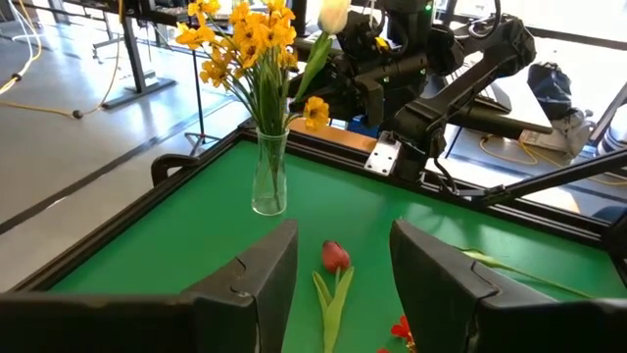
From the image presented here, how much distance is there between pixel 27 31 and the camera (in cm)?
339.2

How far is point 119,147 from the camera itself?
2.070 metres

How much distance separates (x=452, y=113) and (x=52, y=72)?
11.827ft

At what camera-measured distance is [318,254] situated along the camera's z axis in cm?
45.8

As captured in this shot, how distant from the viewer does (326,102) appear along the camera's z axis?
382 mm

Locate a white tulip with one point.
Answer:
(333, 15)

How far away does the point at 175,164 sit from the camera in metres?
0.558

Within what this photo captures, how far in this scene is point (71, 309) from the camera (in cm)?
3.4

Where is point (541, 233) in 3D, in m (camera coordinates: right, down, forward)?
(0.394, 0.095, 0.551)

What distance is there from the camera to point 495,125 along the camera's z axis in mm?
816

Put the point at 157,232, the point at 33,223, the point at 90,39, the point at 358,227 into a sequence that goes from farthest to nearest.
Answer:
1. the point at 90,39
2. the point at 33,223
3. the point at 358,227
4. the point at 157,232

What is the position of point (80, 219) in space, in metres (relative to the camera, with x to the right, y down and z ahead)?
(-1.171, 0.195, 1.561)

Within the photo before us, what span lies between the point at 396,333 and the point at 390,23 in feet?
1.222

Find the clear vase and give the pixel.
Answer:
(269,176)

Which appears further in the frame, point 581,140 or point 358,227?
point 581,140

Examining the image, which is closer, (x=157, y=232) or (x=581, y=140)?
(x=157, y=232)

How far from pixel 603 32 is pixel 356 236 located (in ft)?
10.557

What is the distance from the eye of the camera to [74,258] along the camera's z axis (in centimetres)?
39.2
